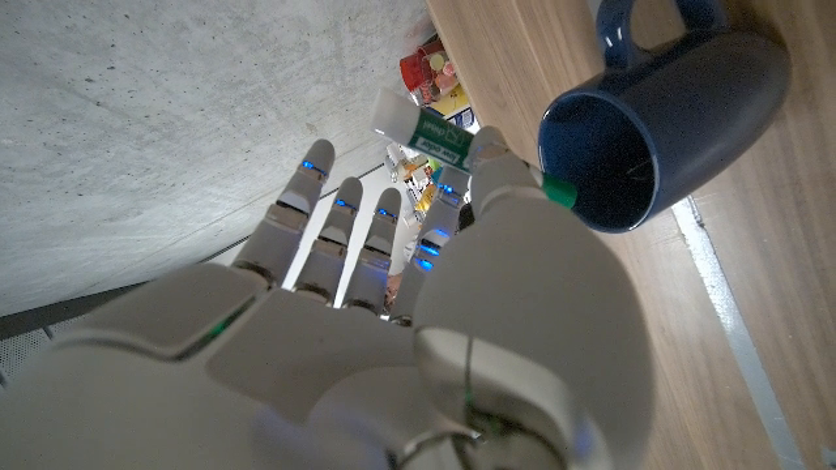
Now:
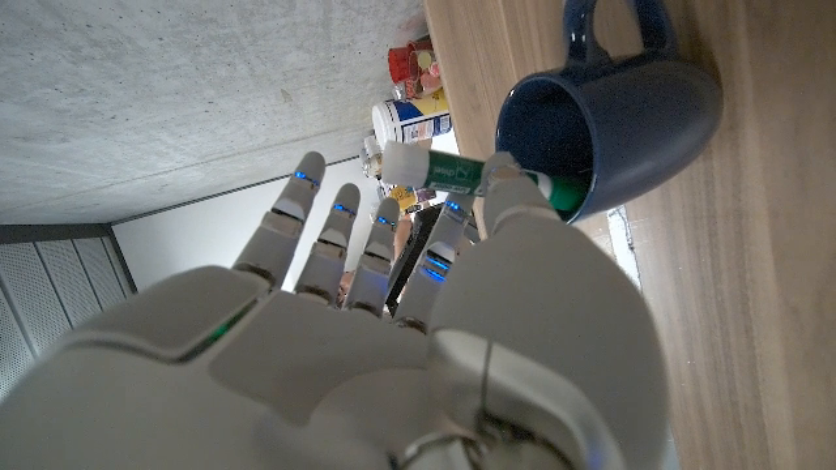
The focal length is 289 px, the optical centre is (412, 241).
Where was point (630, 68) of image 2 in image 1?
[674, 58]
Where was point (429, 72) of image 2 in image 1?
[443, 73]
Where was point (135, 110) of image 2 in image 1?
[189, 174]
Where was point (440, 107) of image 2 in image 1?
[460, 104]
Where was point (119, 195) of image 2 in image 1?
[185, 247]
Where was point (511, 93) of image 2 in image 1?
[547, 111]
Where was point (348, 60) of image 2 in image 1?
[362, 80]
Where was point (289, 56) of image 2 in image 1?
[310, 93]
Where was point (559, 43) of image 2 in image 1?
[585, 30]
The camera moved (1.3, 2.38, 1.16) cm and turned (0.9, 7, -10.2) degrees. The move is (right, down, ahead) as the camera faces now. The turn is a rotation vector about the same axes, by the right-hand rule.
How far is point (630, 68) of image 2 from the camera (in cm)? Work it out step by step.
In image 1: (674, 58)
Lens distortion: small, but non-square pixels can throw off triangulation
Depth ≈ 14.8 cm
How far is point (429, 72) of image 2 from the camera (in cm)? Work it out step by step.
In image 1: (443, 73)
Lens distortion: small, but non-square pixels can throw off triangulation
Depth ≈ 70.2 cm
